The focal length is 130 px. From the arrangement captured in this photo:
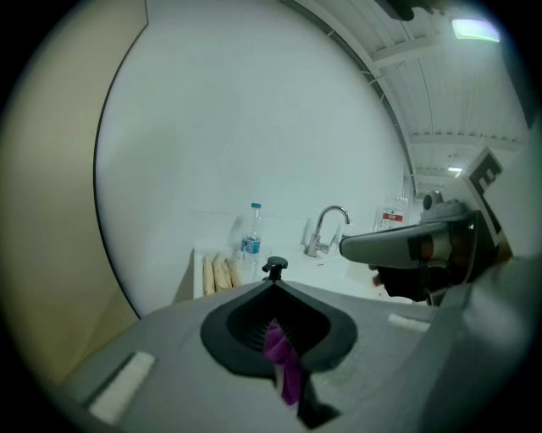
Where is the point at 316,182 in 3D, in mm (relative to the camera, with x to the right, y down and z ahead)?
(220, -173, 610)

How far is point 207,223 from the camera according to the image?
1.298 feet

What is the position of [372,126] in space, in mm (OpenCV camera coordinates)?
(973, -884, 901)

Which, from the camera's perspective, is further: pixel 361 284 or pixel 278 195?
pixel 361 284

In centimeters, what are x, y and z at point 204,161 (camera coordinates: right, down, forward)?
(-21.6, -17.7, 35.9)

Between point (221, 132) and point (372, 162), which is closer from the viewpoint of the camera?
point (221, 132)

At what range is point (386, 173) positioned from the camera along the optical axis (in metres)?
1.22

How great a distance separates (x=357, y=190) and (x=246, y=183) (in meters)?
0.84

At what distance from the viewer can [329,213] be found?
0.71 m

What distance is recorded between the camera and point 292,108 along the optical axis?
470 millimetres

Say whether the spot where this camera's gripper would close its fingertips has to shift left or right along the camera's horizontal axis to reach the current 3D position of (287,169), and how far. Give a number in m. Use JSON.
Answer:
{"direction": "right", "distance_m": 0.055}

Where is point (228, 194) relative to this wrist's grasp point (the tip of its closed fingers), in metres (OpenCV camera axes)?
(-0.158, -0.130, 0.307)

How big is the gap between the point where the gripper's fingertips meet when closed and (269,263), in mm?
98

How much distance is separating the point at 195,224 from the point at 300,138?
0.55 m

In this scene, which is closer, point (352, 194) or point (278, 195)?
point (278, 195)

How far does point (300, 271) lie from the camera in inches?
18.68

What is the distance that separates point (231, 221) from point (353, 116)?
111.7 cm

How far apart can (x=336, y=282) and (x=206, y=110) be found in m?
0.95

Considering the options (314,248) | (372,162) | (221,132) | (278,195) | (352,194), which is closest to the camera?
(221,132)

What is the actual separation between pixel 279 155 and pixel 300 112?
26.0 centimetres

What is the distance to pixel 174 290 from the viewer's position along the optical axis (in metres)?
0.36

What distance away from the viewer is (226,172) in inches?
15.80

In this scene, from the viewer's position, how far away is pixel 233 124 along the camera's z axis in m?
0.38

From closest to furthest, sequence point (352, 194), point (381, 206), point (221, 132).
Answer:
point (221, 132), point (352, 194), point (381, 206)

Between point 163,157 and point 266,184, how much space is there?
0.36 m

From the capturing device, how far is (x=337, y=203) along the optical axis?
73.1 centimetres

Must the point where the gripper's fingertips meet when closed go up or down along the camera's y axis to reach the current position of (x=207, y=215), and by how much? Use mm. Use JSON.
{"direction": "up", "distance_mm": 58}
